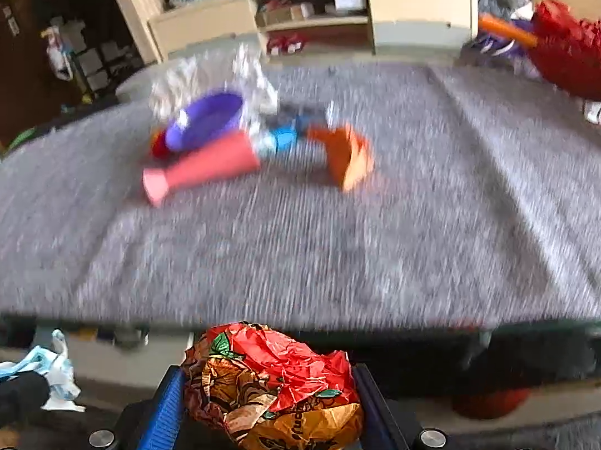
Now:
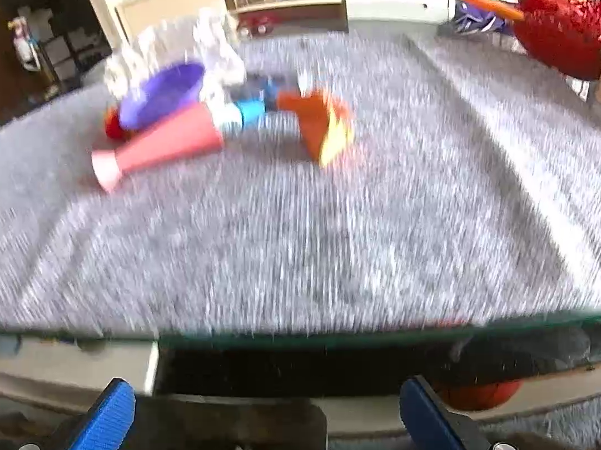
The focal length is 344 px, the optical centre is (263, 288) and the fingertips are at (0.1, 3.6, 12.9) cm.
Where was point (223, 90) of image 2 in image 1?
[259, 118]
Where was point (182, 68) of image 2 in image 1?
[222, 97]
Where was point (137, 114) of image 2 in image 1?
[181, 137]
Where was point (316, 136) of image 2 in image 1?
[340, 165]
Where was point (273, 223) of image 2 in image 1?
[302, 239]
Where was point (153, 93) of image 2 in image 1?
[196, 119]
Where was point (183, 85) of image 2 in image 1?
[224, 113]
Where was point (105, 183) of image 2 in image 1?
[155, 199]
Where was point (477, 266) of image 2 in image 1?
[472, 279]
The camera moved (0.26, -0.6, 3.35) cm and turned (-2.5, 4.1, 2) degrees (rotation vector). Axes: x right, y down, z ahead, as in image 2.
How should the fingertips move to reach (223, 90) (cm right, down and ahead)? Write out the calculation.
Match in image 1: (259, 118)
Lens distortion: too large to triangulate
Depth ≈ 24.2 cm
Right of the camera ≈ -3.2 cm
Down from the camera ≈ -16.0 cm
From the fingertips = (right, down, depth) - fingertips = (-3.2, -16.0, 24.2) - (0.1, 3.6, 12.9) = (-3.3, -19.6, 11.3) cm
Between the fingers? no
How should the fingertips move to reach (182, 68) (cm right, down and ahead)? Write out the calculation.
Match in image 1: (222, 97)
Lens distortion: too large to triangulate
Depth ≈ 22.9 cm
Right of the camera ≈ -6.6 cm
Down from the camera ≈ -17.7 cm
From the fingertips = (right, down, depth) - fingertips = (-6.6, -17.7, 22.9) - (0.1, 3.6, 12.9) = (-6.7, -21.3, 10.0) cm
Between the fingers? no
